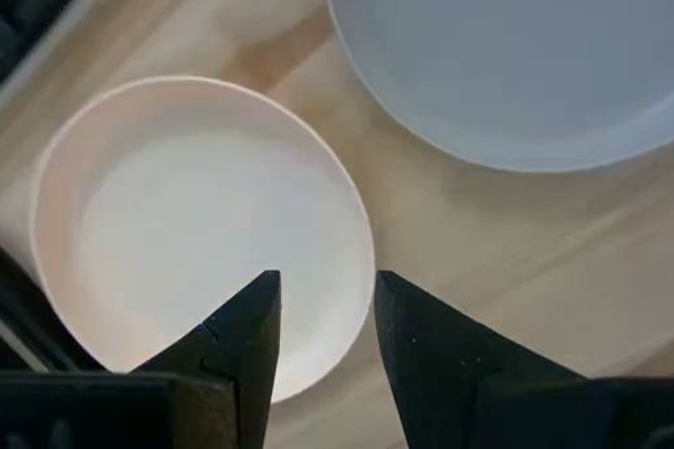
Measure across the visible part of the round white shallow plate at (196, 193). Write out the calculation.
True size ≈ 19.3 cm
Edges: (35, 201), (373, 265)
Size in the image = √((373 − 35)² + (265 − 201)²) = 344 px
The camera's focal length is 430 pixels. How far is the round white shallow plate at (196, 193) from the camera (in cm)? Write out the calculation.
Depth = focal length × true size / size in the image = 430 × 19.3 / 344 = 24.1 cm
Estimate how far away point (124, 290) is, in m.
0.26
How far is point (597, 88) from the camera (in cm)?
18.6
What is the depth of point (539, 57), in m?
0.19
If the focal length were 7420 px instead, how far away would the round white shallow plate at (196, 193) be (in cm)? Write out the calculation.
Depth = focal length × true size / size in the image = 7420 × 19.3 / 344 = 416.3 cm
